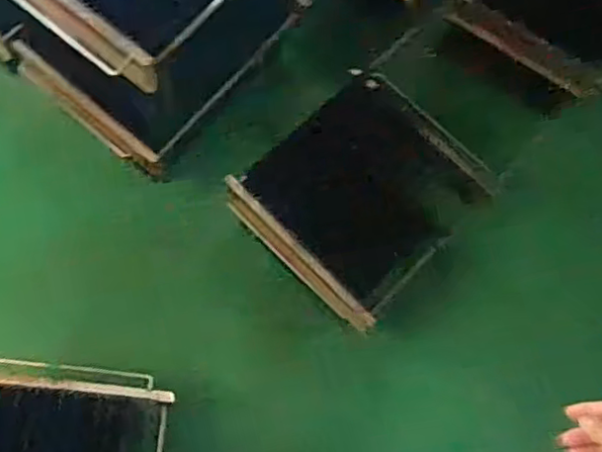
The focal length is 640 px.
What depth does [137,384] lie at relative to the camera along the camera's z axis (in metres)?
1.189

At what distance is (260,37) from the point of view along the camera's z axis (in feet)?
4.749

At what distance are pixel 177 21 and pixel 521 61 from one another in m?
0.745

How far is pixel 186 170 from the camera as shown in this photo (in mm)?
1597

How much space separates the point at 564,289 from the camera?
1.008 metres

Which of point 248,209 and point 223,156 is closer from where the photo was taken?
point 248,209

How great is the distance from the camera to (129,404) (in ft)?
3.799

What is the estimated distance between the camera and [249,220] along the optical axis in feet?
4.586

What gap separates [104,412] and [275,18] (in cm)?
91.5

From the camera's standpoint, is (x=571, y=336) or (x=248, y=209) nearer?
(x=571, y=336)

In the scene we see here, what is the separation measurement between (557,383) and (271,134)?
0.783m

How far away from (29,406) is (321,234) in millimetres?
716

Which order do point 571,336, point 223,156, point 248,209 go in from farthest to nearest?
point 223,156 → point 248,209 → point 571,336

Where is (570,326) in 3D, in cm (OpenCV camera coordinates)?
(40.1, 15.2, 101.0)

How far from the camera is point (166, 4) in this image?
1307 mm

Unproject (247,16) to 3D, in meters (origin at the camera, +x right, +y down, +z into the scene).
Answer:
(-0.125, -0.468, 1.418)

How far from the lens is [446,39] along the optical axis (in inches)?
61.79

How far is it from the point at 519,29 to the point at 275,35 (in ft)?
1.708

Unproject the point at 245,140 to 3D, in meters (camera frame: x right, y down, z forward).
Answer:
(-0.138, -0.202, 1.509)

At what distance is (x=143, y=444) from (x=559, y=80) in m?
1.069

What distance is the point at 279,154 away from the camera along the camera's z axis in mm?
1487

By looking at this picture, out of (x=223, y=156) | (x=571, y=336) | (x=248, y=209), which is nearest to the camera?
(x=571, y=336)
